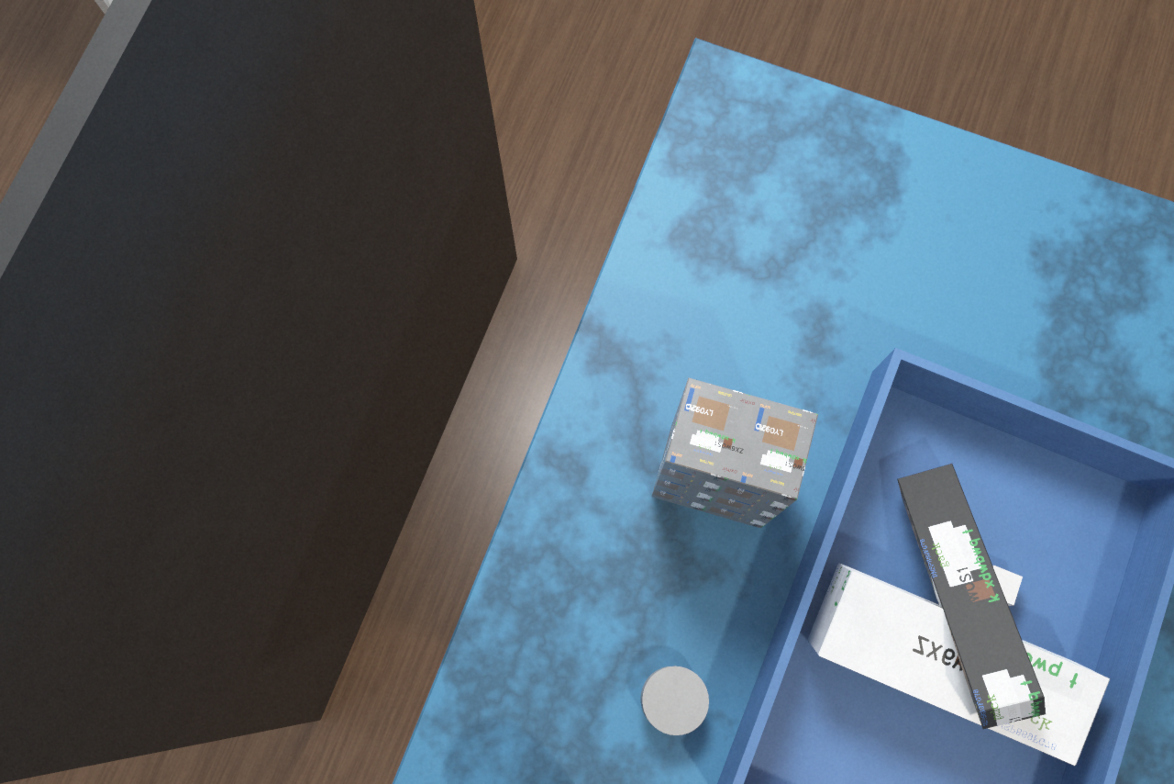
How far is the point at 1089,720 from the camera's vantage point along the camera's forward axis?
0.827 metres

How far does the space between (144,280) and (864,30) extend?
1613mm

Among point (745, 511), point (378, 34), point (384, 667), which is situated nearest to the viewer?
point (745, 511)

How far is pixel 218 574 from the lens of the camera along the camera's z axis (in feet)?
3.429

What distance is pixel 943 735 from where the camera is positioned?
2.941ft

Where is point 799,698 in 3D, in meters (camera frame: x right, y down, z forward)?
(0.173, 0.249, 0.903)

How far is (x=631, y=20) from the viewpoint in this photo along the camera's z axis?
200.4 centimetres

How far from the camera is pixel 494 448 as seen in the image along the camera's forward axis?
71.43 inches

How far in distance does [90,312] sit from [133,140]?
10.7 cm

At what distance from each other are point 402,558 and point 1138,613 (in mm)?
1160

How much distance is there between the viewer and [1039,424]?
2.976 ft

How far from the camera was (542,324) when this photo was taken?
1.866 metres

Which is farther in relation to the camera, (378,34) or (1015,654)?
(378,34)

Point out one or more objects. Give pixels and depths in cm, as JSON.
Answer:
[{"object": "box", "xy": [734, 454], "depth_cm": 78.4}]

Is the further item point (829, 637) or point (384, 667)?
point (384, 667)

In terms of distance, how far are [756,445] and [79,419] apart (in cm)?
45.0

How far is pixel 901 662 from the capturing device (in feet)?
2.756

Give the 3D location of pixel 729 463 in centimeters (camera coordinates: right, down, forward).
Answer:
(10.1, 5.0, 78.3)
